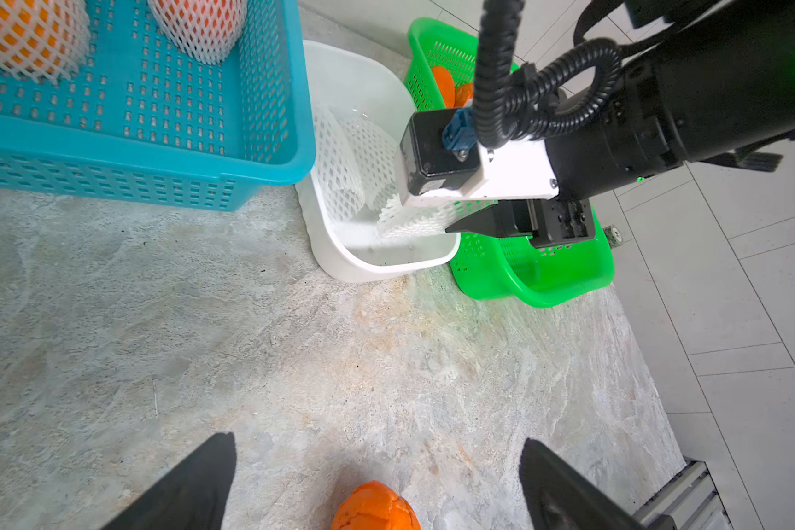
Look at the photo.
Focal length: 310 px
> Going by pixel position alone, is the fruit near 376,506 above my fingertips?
no
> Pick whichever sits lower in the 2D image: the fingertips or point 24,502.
point 24,502
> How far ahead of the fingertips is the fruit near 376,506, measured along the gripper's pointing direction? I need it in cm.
~5.7 cm
